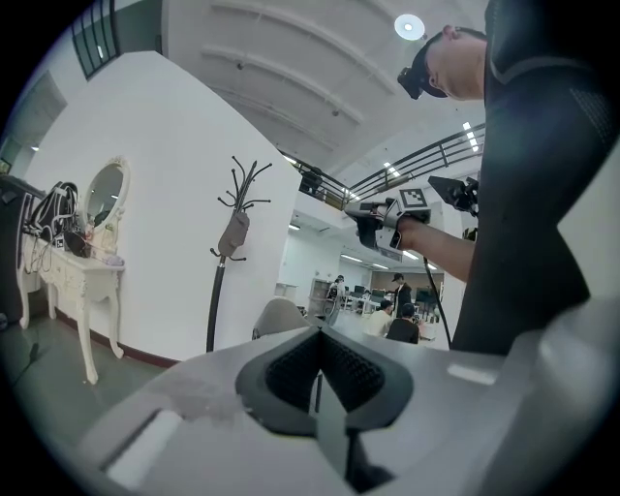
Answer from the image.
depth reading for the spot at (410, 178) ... 99.5 inches.
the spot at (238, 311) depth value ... 40.3 inches.
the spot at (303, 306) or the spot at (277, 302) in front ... The spot at (277, 302).
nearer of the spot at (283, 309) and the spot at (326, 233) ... The spot at (283, 309).
